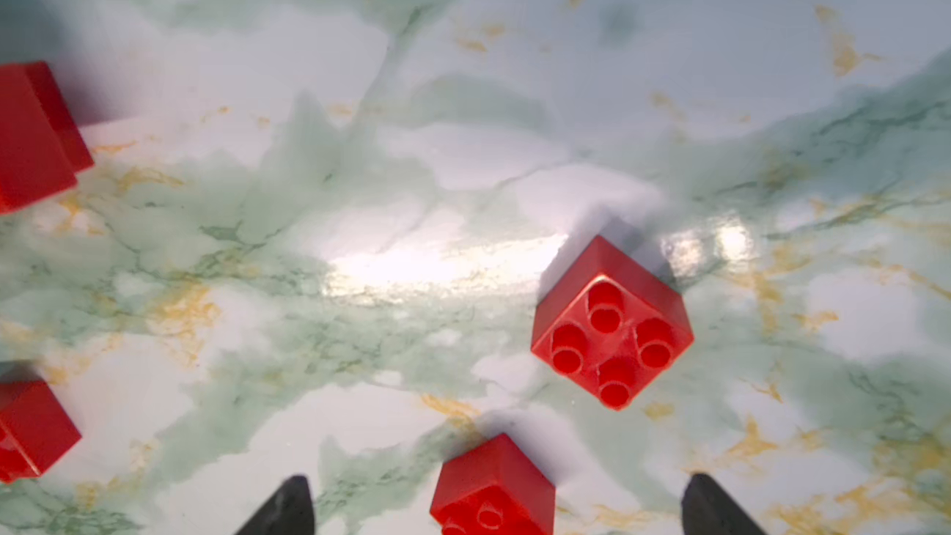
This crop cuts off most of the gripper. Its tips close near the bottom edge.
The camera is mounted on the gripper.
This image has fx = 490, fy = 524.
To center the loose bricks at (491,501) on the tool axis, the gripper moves 0.3 centimetres right and 5.9 centimetres down.
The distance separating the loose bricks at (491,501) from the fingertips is 7.4 centimetres.
